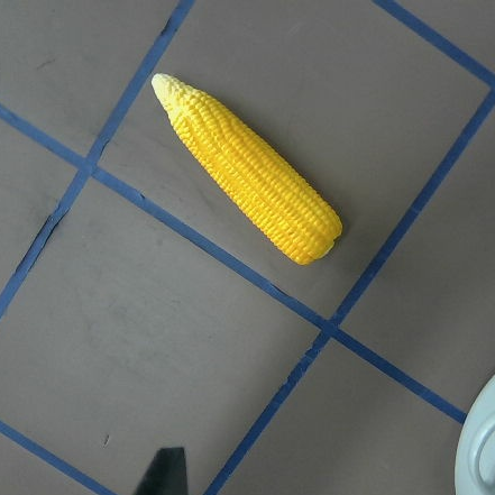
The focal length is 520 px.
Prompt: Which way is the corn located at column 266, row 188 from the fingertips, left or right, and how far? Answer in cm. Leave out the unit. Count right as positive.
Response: -3.7

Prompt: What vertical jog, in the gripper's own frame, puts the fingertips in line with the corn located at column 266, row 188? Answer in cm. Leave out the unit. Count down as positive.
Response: -9.5

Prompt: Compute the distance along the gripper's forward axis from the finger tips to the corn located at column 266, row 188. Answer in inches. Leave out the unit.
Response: 8.9

